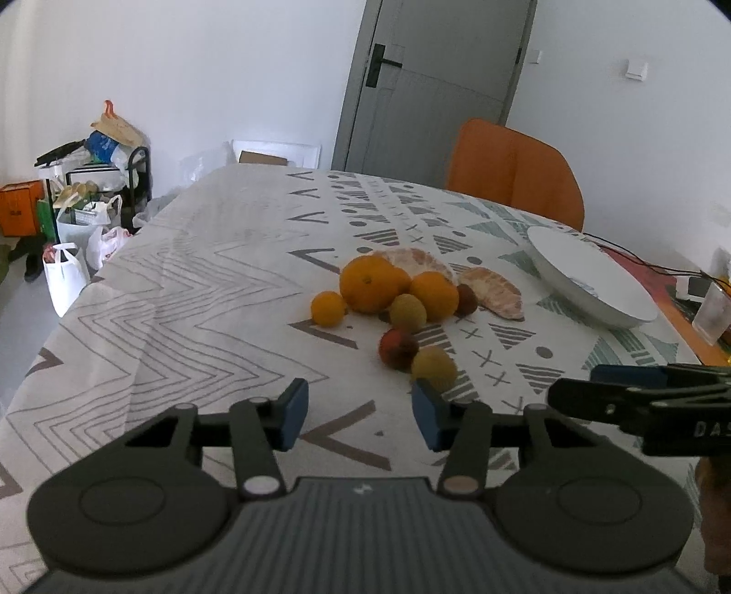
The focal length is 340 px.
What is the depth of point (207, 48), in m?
1.172
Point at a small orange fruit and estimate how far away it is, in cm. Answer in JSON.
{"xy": [328, 309], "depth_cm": 22.1}
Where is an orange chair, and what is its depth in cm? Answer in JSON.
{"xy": [512, 169], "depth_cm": 83.5}
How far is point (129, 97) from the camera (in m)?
1.209
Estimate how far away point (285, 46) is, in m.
1.248
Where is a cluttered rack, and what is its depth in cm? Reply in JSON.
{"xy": [92, 192], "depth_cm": 122.7}
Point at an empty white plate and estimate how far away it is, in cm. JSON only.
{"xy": [590, 279], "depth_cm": 39.6}
